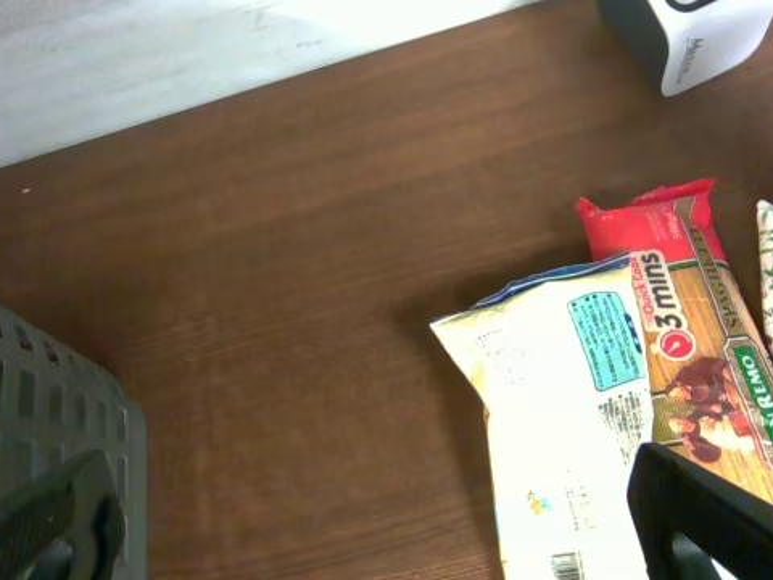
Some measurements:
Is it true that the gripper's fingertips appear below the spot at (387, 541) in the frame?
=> no
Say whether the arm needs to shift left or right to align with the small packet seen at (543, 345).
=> right
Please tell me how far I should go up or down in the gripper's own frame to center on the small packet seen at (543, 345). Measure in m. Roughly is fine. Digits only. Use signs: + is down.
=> 0.10
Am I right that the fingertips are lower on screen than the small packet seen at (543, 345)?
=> yes
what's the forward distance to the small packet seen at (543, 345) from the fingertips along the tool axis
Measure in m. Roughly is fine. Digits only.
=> 0.21
